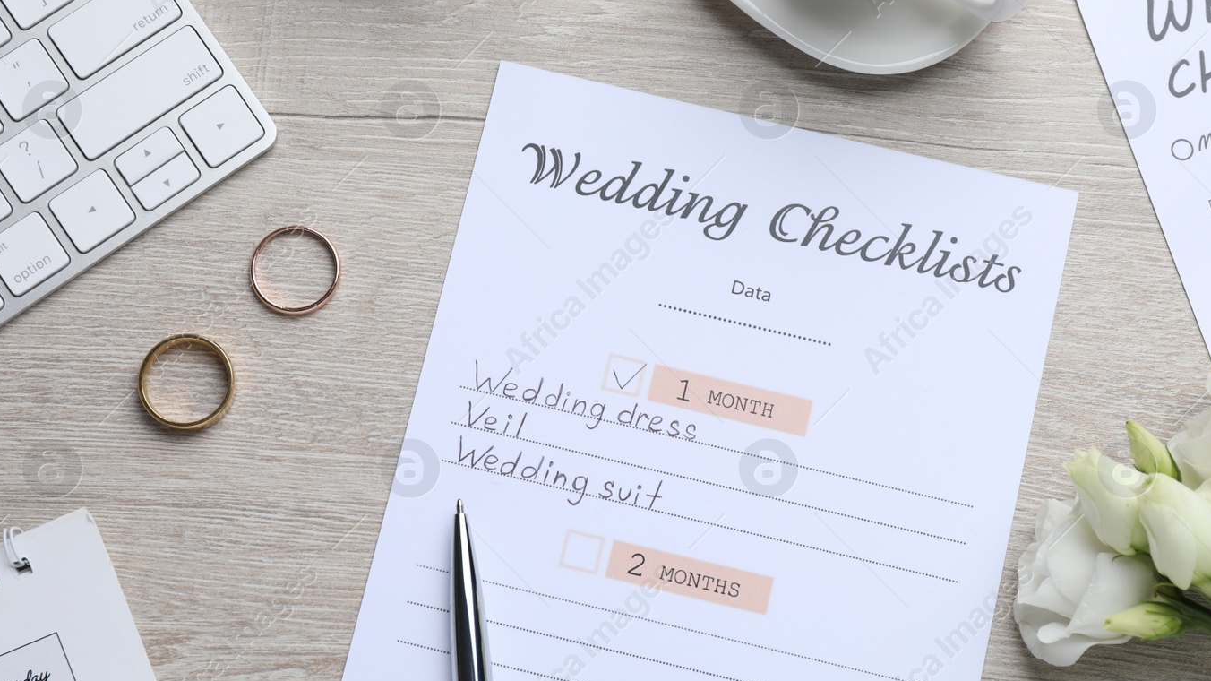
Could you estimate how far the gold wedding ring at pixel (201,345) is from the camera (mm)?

Seen from the camera, the gold wedding ring at pixel (201,345) lies at a depth of 313 millimeters.

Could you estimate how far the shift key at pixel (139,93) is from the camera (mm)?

Seen from the camera, the shift key at pixel (139,93) lies at a depth of 310 millimeters.

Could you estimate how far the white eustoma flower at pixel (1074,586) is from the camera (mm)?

Seen from the camera, the white eustoma flower at pixel (1074,586) lies at a depth of 286 millimeters.

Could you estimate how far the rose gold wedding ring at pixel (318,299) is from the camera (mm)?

Seen from the camera, the rose gold wedding ring at pixel (318,299) lies at a depth of 315 millimeters.

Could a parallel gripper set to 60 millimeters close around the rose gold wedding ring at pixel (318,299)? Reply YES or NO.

YES

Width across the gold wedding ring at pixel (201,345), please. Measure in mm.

Side to side, the width of the gold wedding ring at pixel (201,345) is about 25 millimeters.

